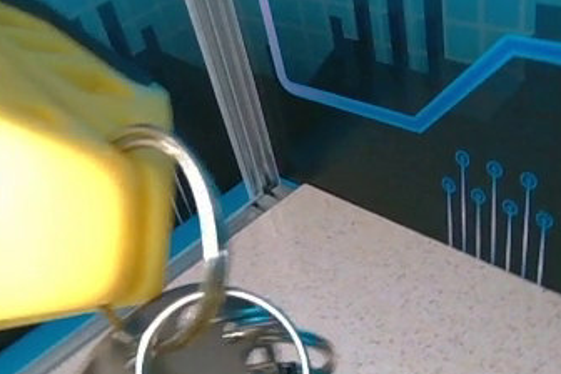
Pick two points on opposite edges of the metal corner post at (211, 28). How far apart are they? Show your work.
True size ≈ 5.3 cm
Edge pixels: (196, 33), (237, 21)
Apparent size = √((237 − 196)² + (33 − 21)²) = 43 px
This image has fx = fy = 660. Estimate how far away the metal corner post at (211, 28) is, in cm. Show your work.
Distance = focal length × true size ÷ apparent size = 660 × 5.3 ÷ 43 = 81.3 cm
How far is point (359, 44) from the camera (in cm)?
66.8
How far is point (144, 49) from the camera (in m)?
0.772
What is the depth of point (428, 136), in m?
0.670
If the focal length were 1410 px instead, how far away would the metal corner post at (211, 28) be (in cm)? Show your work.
Distance = focal length × true size ÷ apparent size = 1410 × 5.3 ÷ 43 = 173.8 cm
